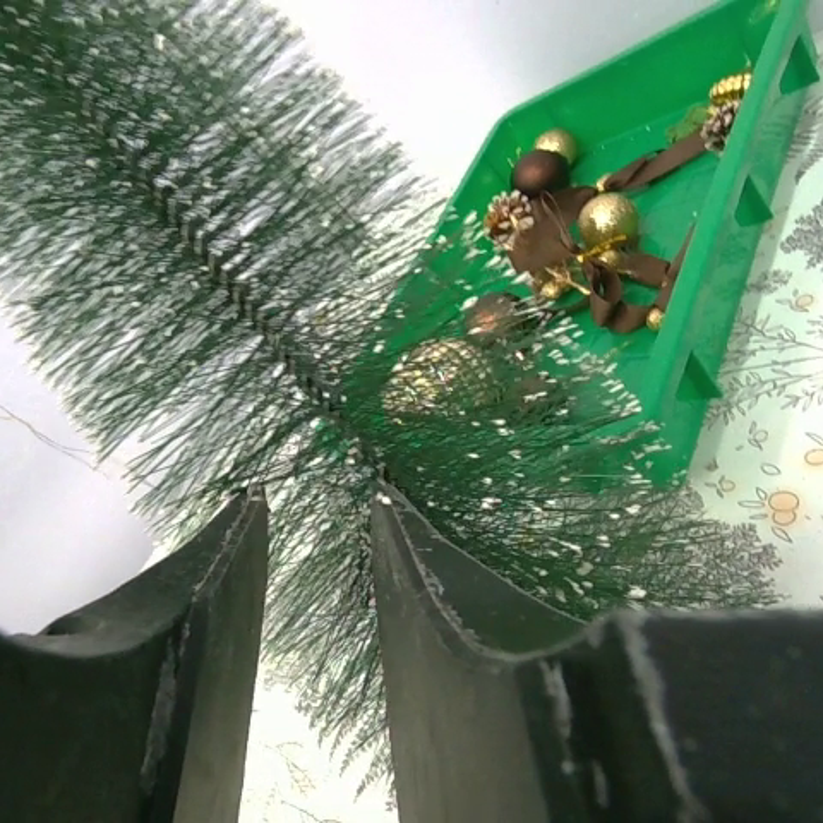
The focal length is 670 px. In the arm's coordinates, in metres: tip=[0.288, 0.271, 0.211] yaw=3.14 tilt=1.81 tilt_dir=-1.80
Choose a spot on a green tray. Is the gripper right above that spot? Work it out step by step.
Green tray: at (727, 240)
Where the gripper would land: below the picture
Gap right in the picture ≈ 0.150 m
Gap up in the picture ≈ 0.216 m
Picture right, in the arm's axes = (cos(yaw), sin(yaw)) = (cos(3.14), sin(3.14)) = (-1.000, 0.002)
Picture up, in the arm's axes = (-sin(yaw), cos(yaw)) = (-0.002, -1.000)
Move = gap right × picture right + gap up × picture up = 0.150 × (-1.000, 0.002) + 0.216 × (-0.002, -1.000) = (-0.150, -0.216) m
New position = tip + move = (0.288, 0.271) + (-0.150, -0.216) = (0.138, 0.055) m
Length of the move = √((-0.150)² + (-0.216)²) = 0.263 m
Lined up (within 0.02 m)? 0.263 ≥ 0.02, so no
